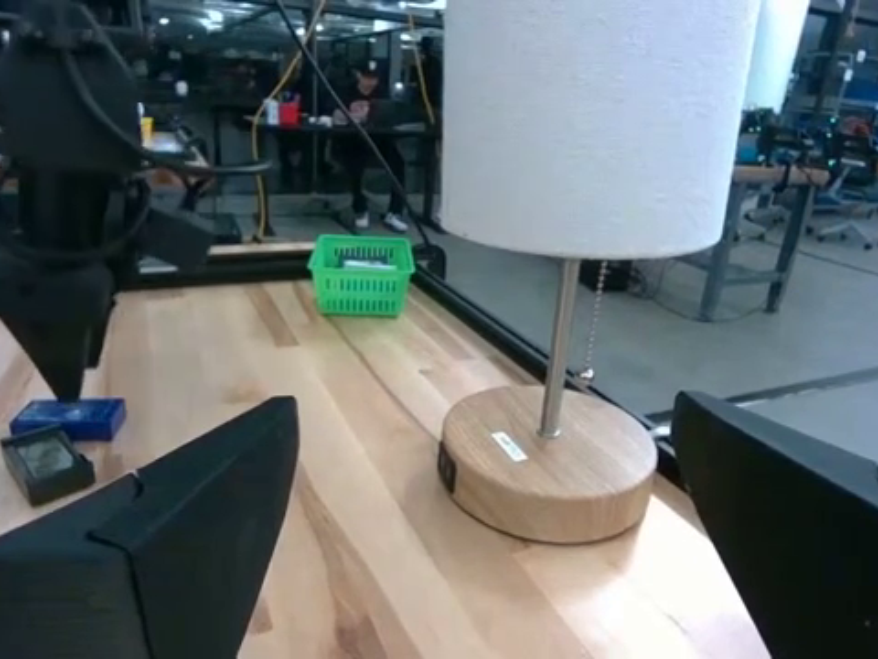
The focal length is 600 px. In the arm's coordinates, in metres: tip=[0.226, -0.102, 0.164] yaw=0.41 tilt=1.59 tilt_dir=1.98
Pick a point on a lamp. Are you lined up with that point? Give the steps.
Lamp: at (597, 88)
Spot straight below the gripper: below the picture
Offset right in the picture ≈ 0.052 m
Offset up in the picture ≈ 0.175 m
Picture right, in the arm's axes = (cos(yaw), sin(yaw)) = (cos(0.41), sin(0.41)) = (0.917, 0.399)
Picture up, in the arm's axes = (-sin(yaw), cos(yaw)) = (-0.399, 0.917)
Move = offset right · picture right + offset up · picture up = 0.052 · (0.917, 0.399) + 0.175 · (-0.399, 0.917) = (-0.022, 0.181) m
Goal = tip + move = (0.226, -0.102) + (-0.022, 0.181) = (0.204, 0.079) m
Distance to move = √((-0.022)² + 0.181²) = 0.182 m
Lined up (within 0.02 m)? 0.182 ≥ 0.02, so no
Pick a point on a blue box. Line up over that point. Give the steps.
Blue box: at (92, 418)
Spot straight below the gripper: below the picture
Offset right in the picture ≈ -0.239 m
Offset up in the picture ≈ 0.260 m
Picture right, in the arm's axes = (cos(yaw), sin(yaw)) = (cos(0.41), sin(0.41)) = (0.917, 0.399)
Picture up, in the arm's axes = (-sin(yaw), cos(yaw)) = (-0.399, 0.917)
Move = offset right · picture right + offset up · picture up = -0.239 · (0.917, 0.399) + 0.260 · (-0.399, 0.917) = (-0.323, 0.143) m
Goal = tip + move = (0.226, -0.102) + (-0.323, 0.143) = (-0.097, 0.041) m
Distance to move = √((-0.323)² + 0.143²) = 0.353 m
Lined up before the move (within 0.02 m)? 0.353 ≥ 0.02, so no
